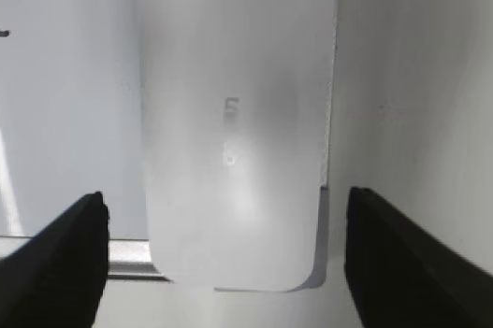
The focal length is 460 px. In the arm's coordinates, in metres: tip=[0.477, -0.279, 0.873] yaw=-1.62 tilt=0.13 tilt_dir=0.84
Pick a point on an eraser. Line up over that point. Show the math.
Eraser: at (232, 105)
Spot straight below the gripper: (233, 163)
Error right in the picture: about -0.001 m
Error up in the picture: about 0.020 m
Picture right, in the arm's axes = (cos(yaw), sin(yaw)) = (cos(-1.62), sin(-1.62)) = (-0.049, -0.999)
Picture up, in the arm's axes = (-sin(yaw), cos(yaw)) = (0.999, -0.049)
Move = error right * picture right + error up * picture up = -0.001 * (-0.049, -0.999) + 0.020 * (0.999, -0.049) = (0.020, 0.000) m
Goal = tip + move = (0.477, -0.279) + (0.020, 0.000) = (0.497, -0.279) m
Distance to move = sqrt(0.020^2 + 0.000^2) = 0.02000 m
Lined up already (within 0.02 m)? 0.02000 >= 0.02, so no
